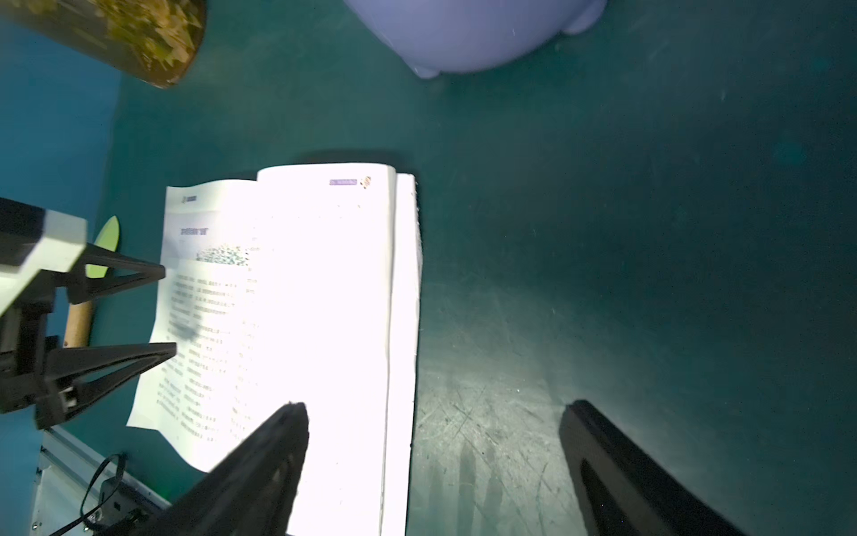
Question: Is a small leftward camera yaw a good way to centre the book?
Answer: yes

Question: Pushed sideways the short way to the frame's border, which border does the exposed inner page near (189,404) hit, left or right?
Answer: left

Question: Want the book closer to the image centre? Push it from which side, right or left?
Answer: left

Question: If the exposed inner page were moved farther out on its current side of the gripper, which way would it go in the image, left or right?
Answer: left

